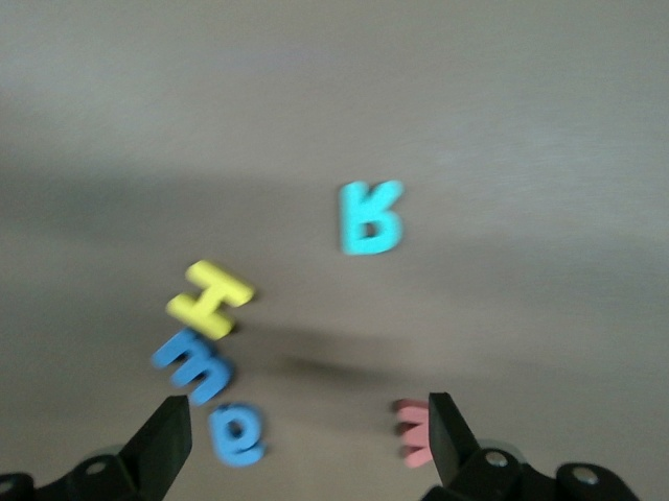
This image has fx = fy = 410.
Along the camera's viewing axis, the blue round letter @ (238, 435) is 21.5cm out.
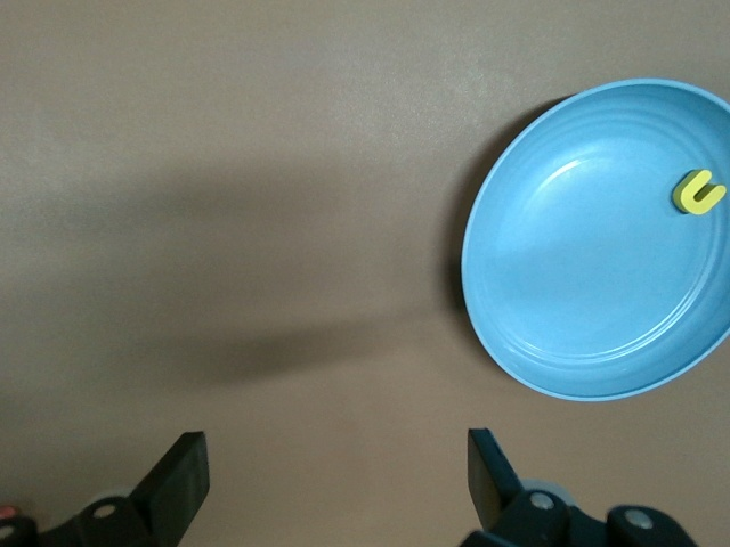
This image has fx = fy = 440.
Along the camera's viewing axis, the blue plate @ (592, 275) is 28.8cm out.
